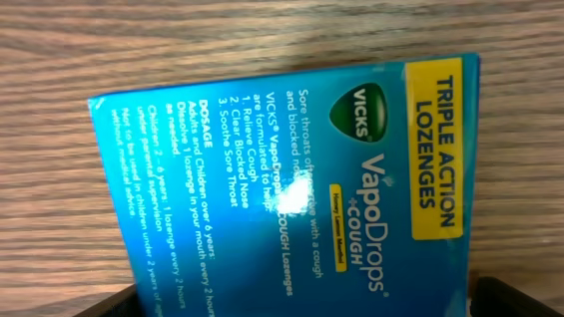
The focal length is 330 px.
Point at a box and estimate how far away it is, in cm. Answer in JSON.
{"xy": [291, 176], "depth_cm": 6.6}
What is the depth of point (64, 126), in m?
0.10
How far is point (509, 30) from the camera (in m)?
0.08
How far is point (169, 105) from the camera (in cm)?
6.6
